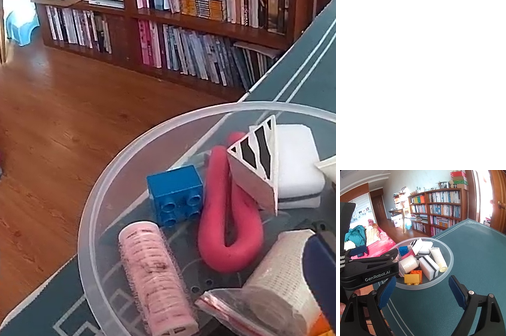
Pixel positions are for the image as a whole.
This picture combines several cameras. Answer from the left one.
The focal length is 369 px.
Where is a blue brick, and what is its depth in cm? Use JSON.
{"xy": [173, 195], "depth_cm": 21.7}
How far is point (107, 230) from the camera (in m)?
0.215
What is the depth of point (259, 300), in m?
0.140
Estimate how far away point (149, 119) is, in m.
1.524
